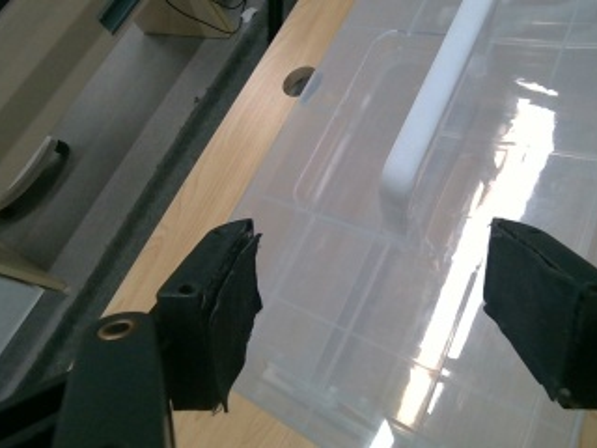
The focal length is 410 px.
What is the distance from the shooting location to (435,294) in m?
0.33

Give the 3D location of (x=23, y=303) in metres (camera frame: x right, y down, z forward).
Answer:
(-0.857, 0.248, 1.332)

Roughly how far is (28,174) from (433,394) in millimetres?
1827

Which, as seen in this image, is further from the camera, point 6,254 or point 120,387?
point 6,254

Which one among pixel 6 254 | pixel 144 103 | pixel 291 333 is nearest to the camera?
pixel 291 333

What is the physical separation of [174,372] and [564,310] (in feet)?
0.23

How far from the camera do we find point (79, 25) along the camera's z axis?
1267 mm

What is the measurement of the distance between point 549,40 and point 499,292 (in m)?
0.38

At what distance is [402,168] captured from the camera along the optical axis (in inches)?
5.72

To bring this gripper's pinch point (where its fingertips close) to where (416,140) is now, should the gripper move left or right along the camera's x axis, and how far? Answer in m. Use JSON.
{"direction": "right", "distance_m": 0.025}

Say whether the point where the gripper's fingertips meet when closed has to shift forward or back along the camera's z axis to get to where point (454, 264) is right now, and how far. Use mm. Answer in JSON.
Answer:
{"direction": "forward", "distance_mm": 218}

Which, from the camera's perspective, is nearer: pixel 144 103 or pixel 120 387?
pixel 120 387

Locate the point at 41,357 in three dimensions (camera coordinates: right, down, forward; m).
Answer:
(-0.803, 0.420, 1.335)

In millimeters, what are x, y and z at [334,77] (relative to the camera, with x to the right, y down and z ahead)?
(44, -174, 477)

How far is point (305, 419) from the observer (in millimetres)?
340

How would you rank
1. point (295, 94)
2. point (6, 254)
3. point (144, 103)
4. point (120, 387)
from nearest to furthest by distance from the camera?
point (120, 387), point (295, 94), point (6, 254), point (144, 103)

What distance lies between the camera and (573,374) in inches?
2.73

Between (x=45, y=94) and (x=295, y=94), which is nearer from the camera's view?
(x=295, y=94)

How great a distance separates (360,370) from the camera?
33.4 cm

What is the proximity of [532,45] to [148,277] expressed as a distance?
1.557ft

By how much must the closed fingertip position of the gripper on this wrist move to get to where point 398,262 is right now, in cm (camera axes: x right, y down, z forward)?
(7.0, 2.7, 24.3)

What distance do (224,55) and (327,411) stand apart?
1.57 metres

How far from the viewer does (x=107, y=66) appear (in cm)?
195.6

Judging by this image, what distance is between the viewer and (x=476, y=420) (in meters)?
0.28

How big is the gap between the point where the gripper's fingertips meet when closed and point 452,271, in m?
0.24

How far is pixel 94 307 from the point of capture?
1340mm

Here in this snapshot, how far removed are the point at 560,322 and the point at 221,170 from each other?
1.532 ft
